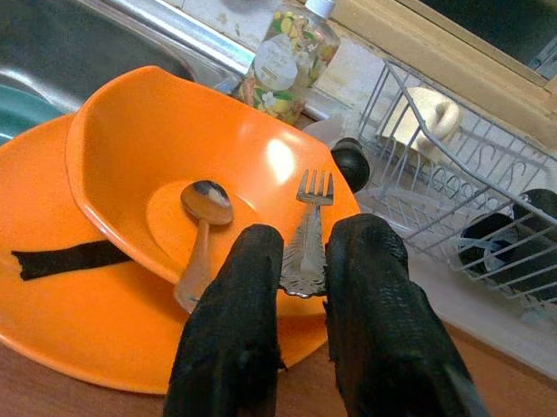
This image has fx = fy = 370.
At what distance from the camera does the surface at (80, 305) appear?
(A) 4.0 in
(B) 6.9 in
B
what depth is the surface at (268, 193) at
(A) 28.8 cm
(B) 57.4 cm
A
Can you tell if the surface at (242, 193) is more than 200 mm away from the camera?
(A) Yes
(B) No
A
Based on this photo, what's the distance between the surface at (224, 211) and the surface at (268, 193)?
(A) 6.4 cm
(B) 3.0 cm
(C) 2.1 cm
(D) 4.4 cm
D
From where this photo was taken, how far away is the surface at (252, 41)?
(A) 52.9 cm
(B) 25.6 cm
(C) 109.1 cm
A
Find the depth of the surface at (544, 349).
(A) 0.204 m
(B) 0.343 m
B
